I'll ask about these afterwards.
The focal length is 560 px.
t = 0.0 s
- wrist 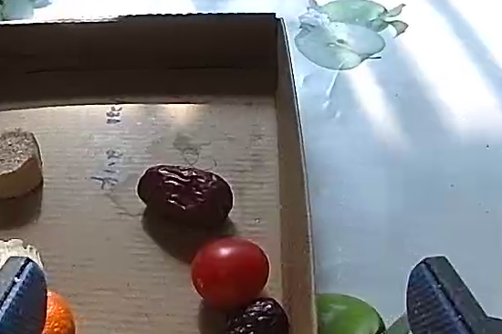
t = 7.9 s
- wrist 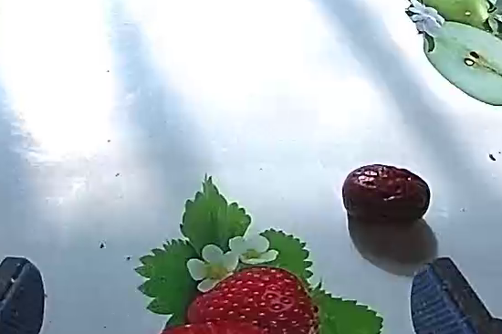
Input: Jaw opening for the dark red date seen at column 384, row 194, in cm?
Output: 2.1 cm
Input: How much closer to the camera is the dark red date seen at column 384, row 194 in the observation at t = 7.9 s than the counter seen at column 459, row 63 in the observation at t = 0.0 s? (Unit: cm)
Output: 16.5 cm
